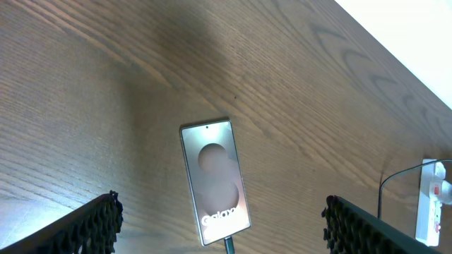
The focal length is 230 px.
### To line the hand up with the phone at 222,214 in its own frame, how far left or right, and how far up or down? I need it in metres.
0.008 m to the left; 0.181 m down.

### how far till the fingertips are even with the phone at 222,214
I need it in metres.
Approx. 0.164 m.

